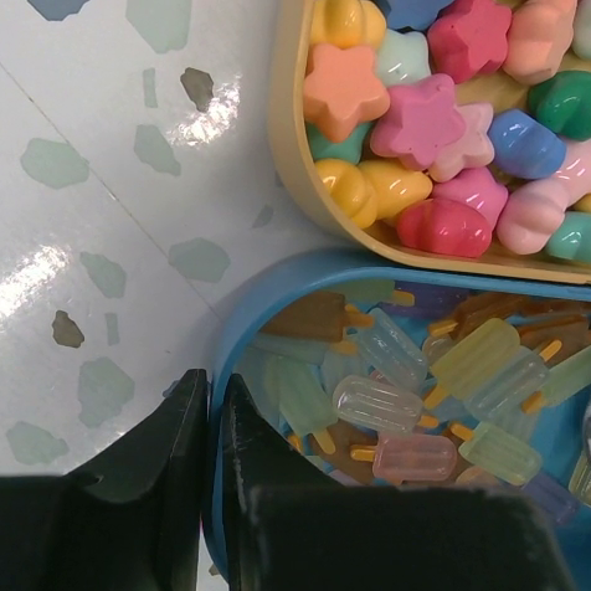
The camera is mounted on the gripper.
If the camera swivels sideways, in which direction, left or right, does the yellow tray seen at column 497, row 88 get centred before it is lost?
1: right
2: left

1: right

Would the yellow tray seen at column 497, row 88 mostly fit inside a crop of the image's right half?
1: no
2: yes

2: yes

